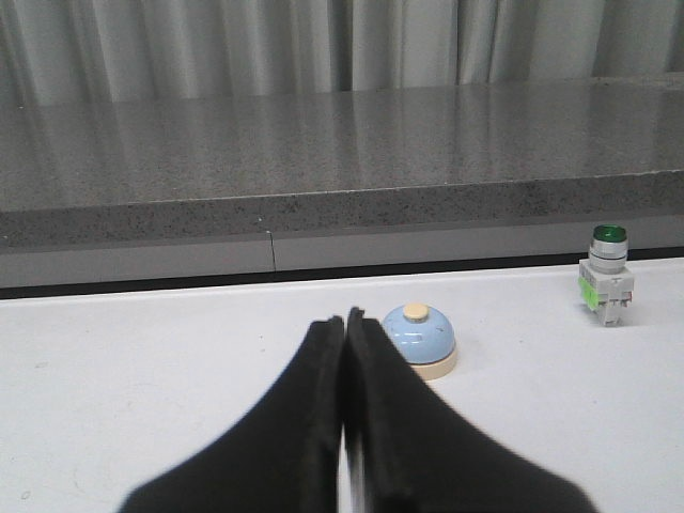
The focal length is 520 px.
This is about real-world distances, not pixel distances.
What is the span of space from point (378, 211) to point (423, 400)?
0.433 metres

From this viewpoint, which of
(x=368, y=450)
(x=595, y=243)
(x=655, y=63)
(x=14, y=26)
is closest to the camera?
(x=368, y=450)

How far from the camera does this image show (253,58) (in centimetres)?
108.6

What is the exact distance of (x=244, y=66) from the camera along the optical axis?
111.6cm

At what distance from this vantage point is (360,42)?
1066 millimetres

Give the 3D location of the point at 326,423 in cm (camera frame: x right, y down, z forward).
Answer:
(-0.2, 2.9, 8.0)

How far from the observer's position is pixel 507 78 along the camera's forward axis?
3.679 feet

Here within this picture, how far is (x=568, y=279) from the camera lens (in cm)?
52.0

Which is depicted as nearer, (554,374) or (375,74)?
(554,374)

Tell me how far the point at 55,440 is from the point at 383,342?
13.59 inches

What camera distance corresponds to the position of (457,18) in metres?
1.065

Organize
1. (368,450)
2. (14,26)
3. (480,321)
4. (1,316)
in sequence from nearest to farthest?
1. (368,450)
2. (480,321)
3. (1,316)
4. (14,26)

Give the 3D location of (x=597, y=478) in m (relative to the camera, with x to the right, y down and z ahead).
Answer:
(0.149, 0.144, 0.310)

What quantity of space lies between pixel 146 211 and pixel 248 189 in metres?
0.099

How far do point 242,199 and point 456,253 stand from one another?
0.751ft

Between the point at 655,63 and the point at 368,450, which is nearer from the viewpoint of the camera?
the point at 368,450

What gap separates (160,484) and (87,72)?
1.247 meters

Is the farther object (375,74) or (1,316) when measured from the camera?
(375,74)

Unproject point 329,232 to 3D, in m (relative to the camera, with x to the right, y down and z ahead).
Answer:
(-0.013, 0.000, 0.528)

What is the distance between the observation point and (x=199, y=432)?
36.1 centimetres

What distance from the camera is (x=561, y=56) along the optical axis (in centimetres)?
113.6

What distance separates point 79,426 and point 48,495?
0.058 metres

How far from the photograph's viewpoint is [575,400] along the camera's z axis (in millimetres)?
369
